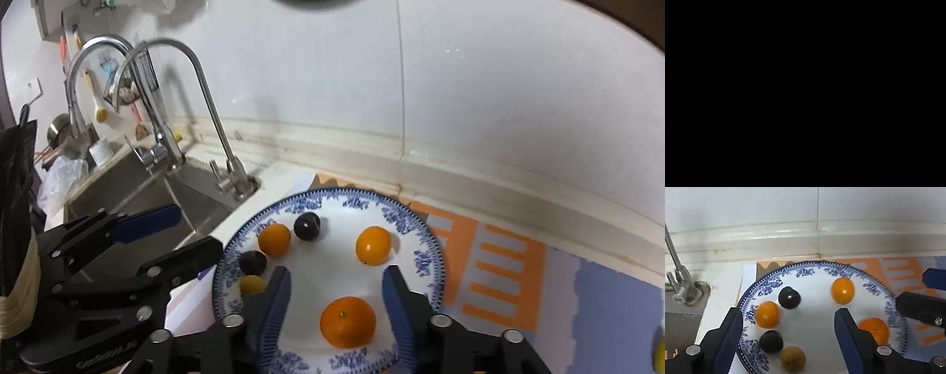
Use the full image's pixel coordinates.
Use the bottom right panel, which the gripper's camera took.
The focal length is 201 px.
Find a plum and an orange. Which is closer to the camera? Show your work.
Plum: at (771, 341), depth: about 20.1 cm
Orange: at (767, 314), depth: about 22.9 cm
Depths: 20.1 < 22.9
Closer to the camera: plum
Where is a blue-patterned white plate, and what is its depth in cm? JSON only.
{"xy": [814, 333], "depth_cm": 22.7}
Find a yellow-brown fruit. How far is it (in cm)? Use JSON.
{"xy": [792, 359], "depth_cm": 18.3}
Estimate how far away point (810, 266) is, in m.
0.315
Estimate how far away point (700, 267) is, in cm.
34.5
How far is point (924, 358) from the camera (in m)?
0.181
